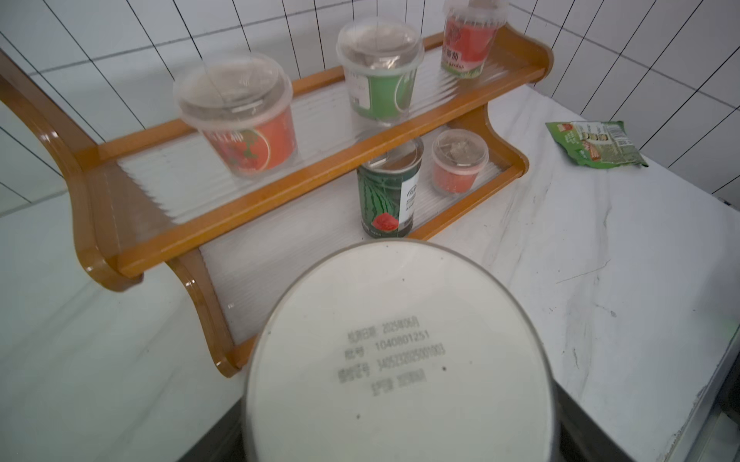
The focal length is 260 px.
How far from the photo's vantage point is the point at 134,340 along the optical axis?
0.960ft

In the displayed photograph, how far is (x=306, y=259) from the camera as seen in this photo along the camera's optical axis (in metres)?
0.344

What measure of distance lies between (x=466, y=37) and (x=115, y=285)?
0.366m

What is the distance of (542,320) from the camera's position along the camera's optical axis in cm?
31.7

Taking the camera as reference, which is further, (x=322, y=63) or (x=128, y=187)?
(x=322, y=63)

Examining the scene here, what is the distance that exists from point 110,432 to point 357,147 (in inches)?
13.75

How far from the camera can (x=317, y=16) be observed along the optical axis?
48.0 centimetres

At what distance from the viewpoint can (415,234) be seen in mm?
354

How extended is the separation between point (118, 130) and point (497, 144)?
1.956 ft

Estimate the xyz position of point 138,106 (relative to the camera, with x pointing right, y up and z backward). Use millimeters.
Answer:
(-372, 179, -396)

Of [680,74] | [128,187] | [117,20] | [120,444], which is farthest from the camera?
[680,74]

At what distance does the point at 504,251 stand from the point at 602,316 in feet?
0.431

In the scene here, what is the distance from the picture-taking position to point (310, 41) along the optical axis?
0.499 metres

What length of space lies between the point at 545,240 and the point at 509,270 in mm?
79

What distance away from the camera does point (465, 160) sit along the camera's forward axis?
344 mm

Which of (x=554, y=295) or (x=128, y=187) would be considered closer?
(x=128, y=187)

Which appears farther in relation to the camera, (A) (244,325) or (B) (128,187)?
(A) (244,325)

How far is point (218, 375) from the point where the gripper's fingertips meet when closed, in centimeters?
26.9

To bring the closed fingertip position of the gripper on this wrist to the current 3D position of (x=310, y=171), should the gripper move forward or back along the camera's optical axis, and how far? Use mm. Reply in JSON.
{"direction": "forward", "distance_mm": 124}

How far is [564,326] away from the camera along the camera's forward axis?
314 millimetres

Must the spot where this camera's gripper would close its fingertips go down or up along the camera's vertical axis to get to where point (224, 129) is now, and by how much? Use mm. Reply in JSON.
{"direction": "up", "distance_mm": 115}

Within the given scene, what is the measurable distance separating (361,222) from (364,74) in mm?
193

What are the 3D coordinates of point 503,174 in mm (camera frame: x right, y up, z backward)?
(192, 86, -413)

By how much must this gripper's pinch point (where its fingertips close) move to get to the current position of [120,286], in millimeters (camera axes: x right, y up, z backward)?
(-172, 17, -75)

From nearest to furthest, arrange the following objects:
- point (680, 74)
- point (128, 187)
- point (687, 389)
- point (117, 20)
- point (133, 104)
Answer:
point (128, 187), point (687, 389), point (117, 20), point (133, 104), point (680, 74)

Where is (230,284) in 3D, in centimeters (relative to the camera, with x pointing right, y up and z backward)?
(-18.9, -6.2, -32.3)

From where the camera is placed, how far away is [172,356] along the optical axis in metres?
0.285
